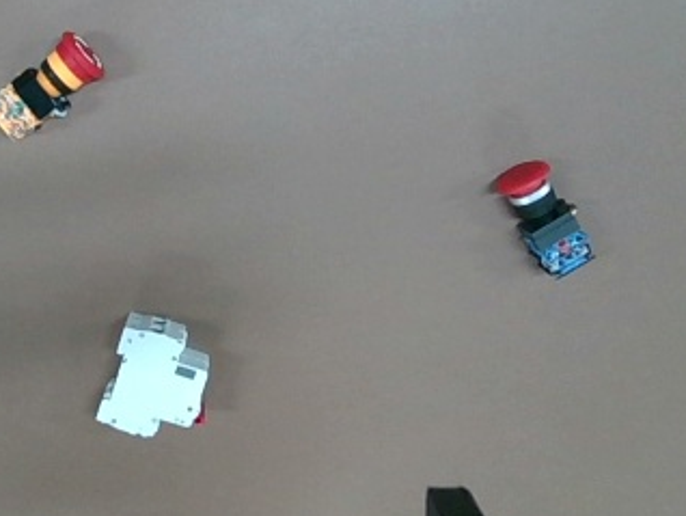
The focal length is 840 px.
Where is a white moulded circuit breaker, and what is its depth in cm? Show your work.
Position in the image: (156, 387)
Opposite edges: (142, 435), (176, 323)
Size in pixels = √((176 - 142)² + (435 - 323)²) = 117 px
True size ≈ 8.1 cm
Distance = focal length × true size / size in pixels = 840 × 8.1 / 117 = 58.2 cm
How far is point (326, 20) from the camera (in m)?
0.571
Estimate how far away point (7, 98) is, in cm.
55.4
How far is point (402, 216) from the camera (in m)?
0.597
